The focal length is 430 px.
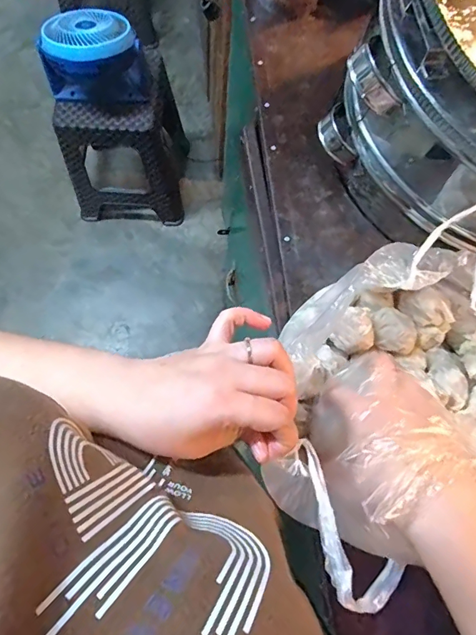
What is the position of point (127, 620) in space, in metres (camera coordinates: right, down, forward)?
(-0.044, 0.118, 0.180)

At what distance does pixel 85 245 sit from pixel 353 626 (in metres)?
1.357

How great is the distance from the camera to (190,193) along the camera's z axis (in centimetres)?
164.1

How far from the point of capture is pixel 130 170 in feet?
5.495

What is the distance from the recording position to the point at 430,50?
1.171 ft

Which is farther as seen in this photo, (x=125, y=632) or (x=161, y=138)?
(x=161, y=138)

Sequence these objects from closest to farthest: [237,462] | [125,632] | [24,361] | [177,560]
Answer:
[125,632], [177,560], [24,361], [237,462]

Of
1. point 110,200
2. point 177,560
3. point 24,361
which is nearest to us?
point 177,560

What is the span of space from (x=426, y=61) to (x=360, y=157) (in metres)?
0.147

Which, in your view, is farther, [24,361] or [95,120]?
[95,120]

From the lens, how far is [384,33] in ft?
1.293

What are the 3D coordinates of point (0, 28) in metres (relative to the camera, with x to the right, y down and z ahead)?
(-1.077, -1.314, 1.814)

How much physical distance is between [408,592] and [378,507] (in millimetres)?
256

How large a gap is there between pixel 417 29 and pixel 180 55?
166.9cm

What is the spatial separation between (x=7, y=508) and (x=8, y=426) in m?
0.039

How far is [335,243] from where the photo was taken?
1.797 feet

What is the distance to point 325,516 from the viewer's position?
282mm

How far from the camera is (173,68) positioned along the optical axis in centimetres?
169.9

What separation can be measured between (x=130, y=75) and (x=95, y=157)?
0.587 m

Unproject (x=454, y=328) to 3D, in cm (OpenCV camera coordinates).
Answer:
(22.0, 0.9, 45.5)

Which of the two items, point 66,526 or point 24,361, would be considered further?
point 24,361

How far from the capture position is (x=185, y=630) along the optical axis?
0.183 meters

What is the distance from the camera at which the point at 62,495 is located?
20.1cm
